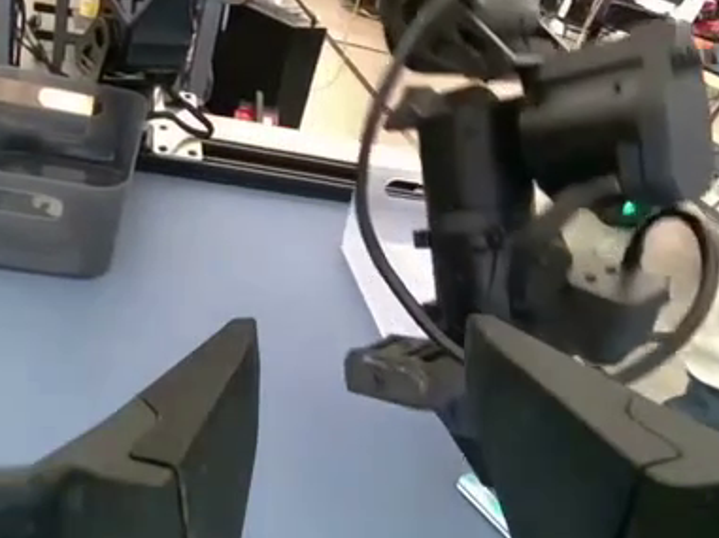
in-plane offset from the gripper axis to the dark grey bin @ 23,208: left 7.4 inches; down 2.3 inches
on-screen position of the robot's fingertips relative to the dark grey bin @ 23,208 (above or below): below
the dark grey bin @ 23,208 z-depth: 15.7 inches
